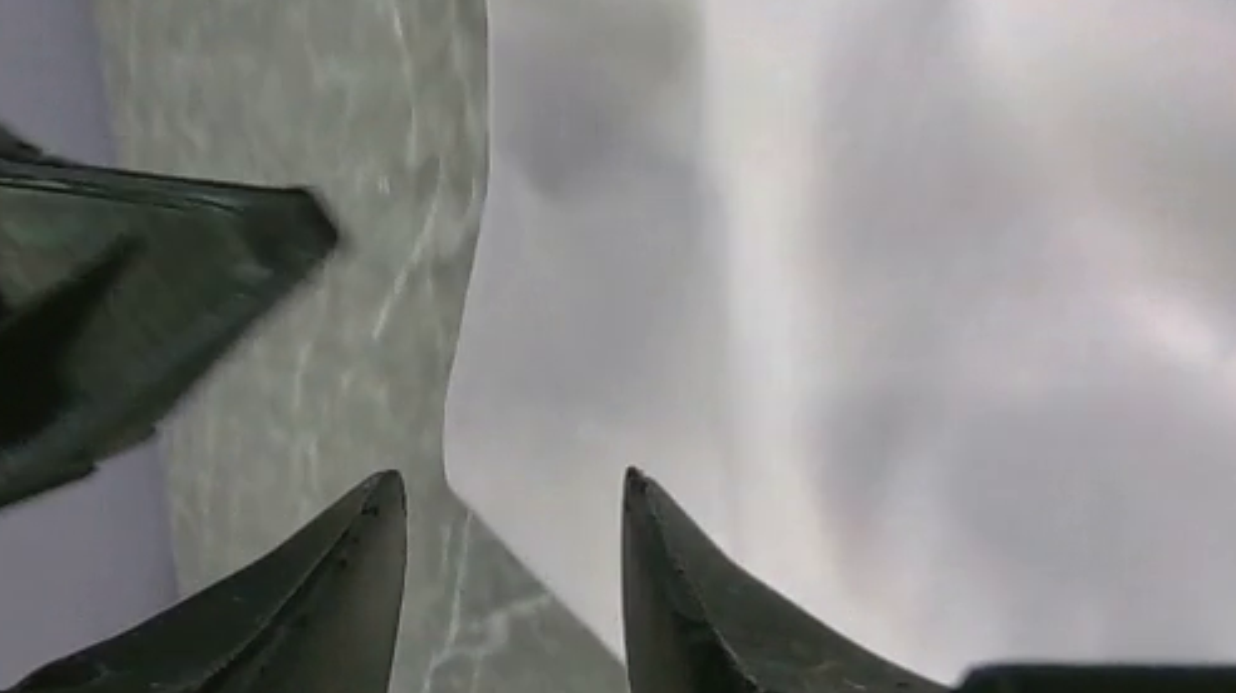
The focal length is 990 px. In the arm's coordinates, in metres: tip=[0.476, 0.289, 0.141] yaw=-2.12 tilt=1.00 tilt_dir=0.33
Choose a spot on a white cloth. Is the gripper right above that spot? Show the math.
White cloth: pixel (908, 217)
Going straight down, the gripper lands at: (942, 352)
Gap right in the picture ≈ -0.012 m
Gap up in the picture ≈ 0.029 m
Picture right, in the arm's axes = (cos(yaw), sin(yaw)) = (cos(-2.12), sin(-2.12)) = (-0.522, -0.853)
Picture up, in the arm's axes = (-sin(yaw), cos(yaw)) = (0.853, -0.522)
Move = gap right · picture right + gap up · picture up = -0.012 · (-0.522, -0.853) + 0.029 · (0.853, -0.522) = (0.031, -0.005) m
Goal = tip + move = (0.476, 0.289) + (0.031, -0.005) = (0.507, 0.284) m
Length of the move = √(0.031² + (-0.005)²) = 0.031 m
Lined up (within 0.02 m)? 0.031 ≥ 0.02, so no
